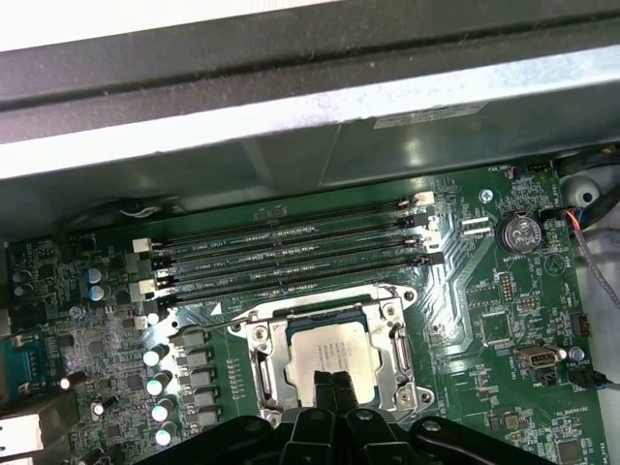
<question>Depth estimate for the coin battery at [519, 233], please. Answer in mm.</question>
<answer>Approx. 206 millimetres</answer>
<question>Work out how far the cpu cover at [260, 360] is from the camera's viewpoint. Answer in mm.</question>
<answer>Approx. 202 millimetres</answer>
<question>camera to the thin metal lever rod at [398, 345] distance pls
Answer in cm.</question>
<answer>Approx. 20.1 centimetres</answer>
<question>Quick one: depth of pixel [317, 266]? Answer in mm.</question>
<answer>Approx. 206 millimetres</answer>
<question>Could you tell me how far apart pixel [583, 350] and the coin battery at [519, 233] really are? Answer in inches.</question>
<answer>Approx. 3.0 inches</answer>
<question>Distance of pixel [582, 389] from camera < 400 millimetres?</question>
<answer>Yes</answer>
